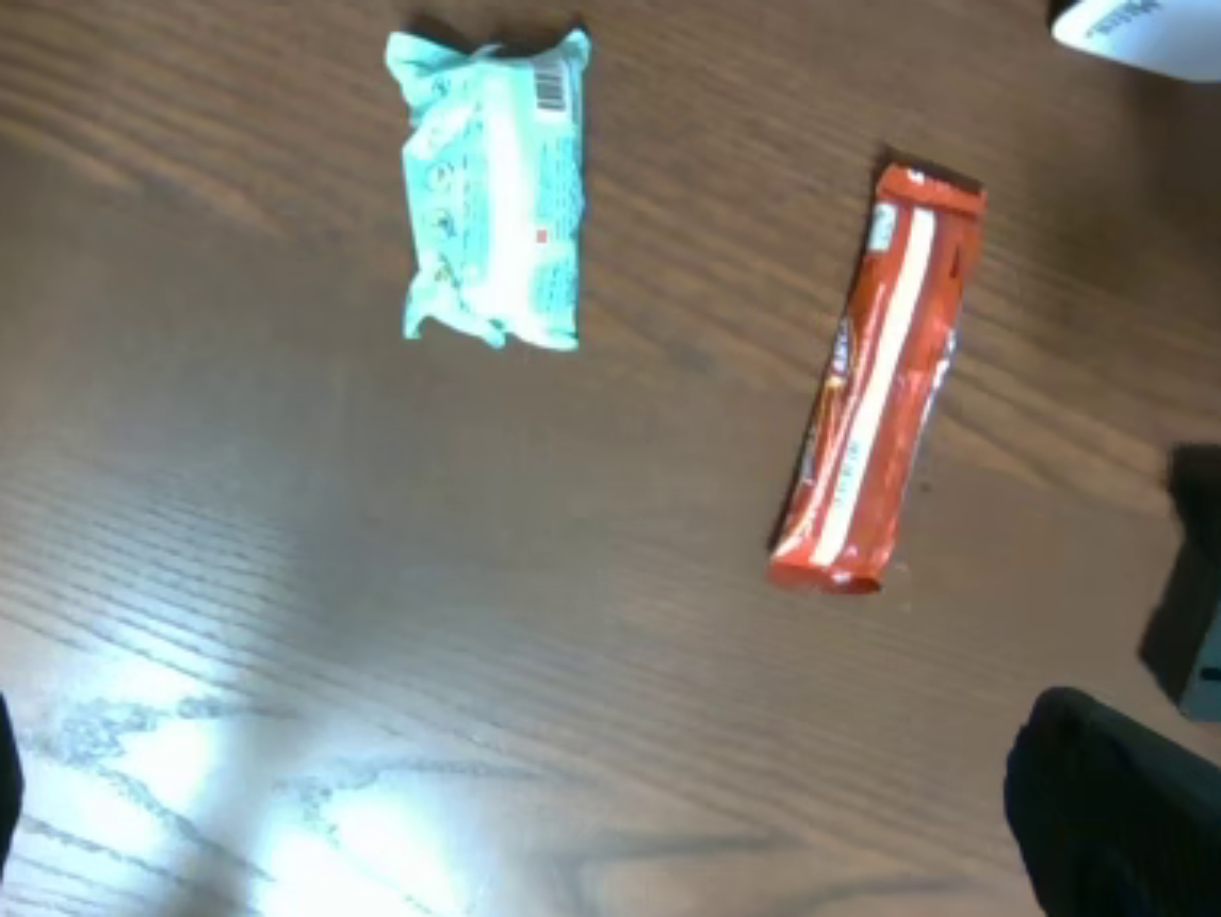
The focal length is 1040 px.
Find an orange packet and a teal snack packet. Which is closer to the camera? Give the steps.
Orange packet: pixel (896, 340), depth ≈ 44.0 cm
Teal snack packet: pixel (490, 151), depth ≈ 38.5 cm
Comparison: 38.5 < 44.0
Answer: teal snack packet
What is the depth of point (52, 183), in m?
0.41
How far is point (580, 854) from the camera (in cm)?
44.0
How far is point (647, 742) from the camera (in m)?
0.44
